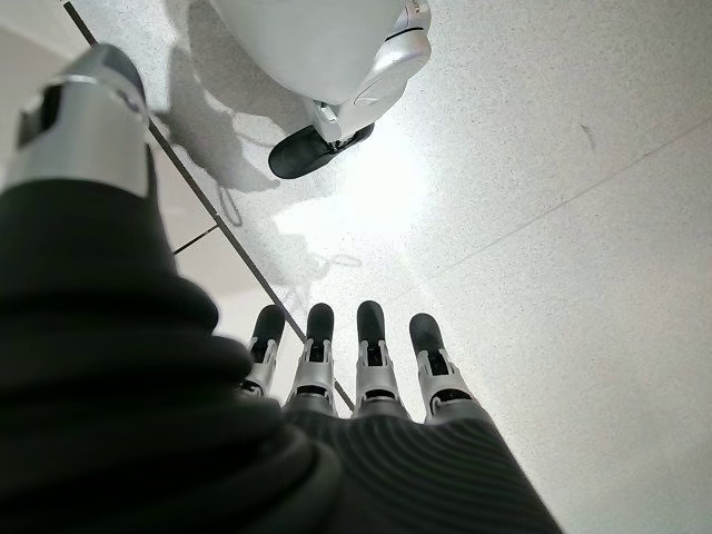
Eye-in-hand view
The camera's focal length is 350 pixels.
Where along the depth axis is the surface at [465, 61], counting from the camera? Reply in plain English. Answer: The surface at [465, 61] sits about 58.2 cm away.
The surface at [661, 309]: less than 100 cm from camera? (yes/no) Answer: yes
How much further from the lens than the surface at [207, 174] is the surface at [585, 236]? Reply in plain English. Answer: Roughly 9.0 cm farther from the camera.
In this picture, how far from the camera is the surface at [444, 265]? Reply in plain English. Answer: The surface at [444, 265] sits about 66.0 cm away.
